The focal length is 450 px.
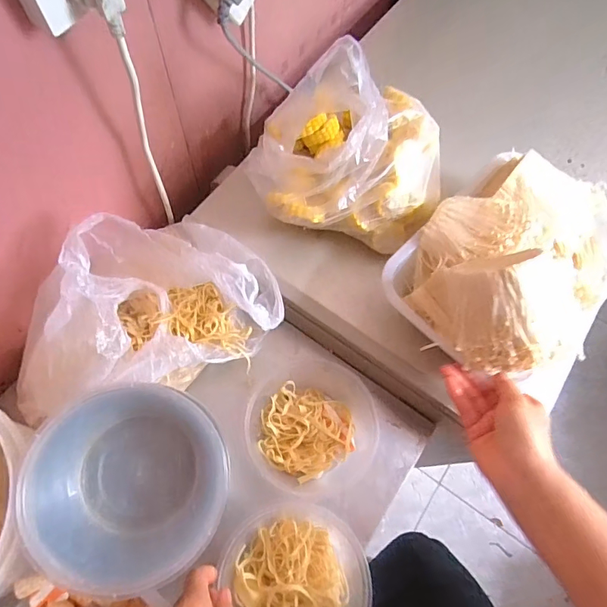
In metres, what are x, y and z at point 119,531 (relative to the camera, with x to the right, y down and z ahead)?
(-0.178, 0.221, 0.432)

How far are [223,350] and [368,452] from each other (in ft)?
0.780

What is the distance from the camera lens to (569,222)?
560 mm

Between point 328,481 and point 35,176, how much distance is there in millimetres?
500

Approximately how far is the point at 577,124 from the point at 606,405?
1.093 meters

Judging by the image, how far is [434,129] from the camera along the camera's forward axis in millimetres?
562

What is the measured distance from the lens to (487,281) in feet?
1.397

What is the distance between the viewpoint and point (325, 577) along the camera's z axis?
495 millimetres

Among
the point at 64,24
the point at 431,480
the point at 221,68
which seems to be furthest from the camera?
the point at 431,480

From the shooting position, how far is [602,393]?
147.9 centimetres

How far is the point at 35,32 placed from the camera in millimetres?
368

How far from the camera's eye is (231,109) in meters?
0.677

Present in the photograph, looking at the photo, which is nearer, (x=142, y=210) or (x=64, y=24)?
(x=64, y=24)

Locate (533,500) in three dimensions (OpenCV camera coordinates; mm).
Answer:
(194, 166, 375)

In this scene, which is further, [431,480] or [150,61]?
[431,480]

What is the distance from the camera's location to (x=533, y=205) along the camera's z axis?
1.761 feet

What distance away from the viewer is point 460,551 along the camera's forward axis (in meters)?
1.309

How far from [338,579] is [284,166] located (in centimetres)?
49.6

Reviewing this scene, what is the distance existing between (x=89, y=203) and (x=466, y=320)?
0.454m

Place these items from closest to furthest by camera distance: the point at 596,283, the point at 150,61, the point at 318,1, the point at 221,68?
the point at 150,61 < the point at 596,283 < the point at 221,68 < the point at 318,1

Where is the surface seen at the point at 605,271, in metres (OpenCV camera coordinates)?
(0.372, -0.040, 0.548)

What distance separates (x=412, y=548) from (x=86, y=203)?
0.625m

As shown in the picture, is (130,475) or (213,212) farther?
(213,212)
